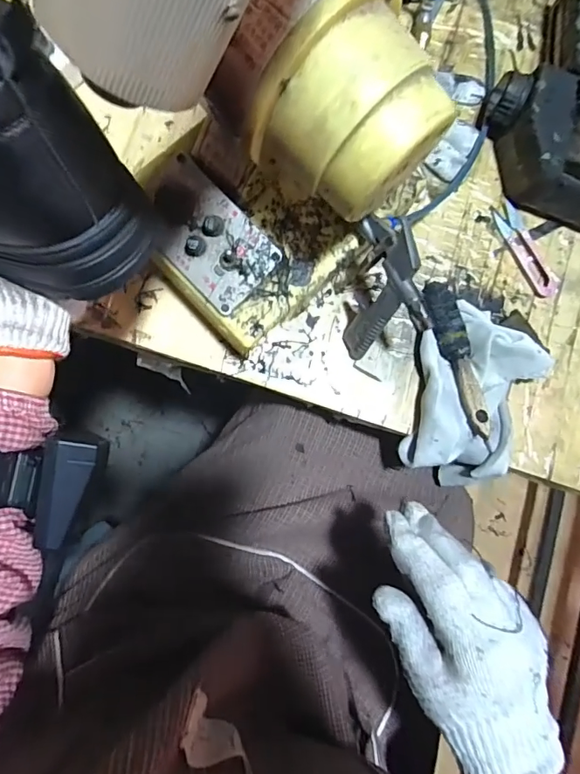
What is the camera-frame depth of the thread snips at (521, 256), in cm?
48.5
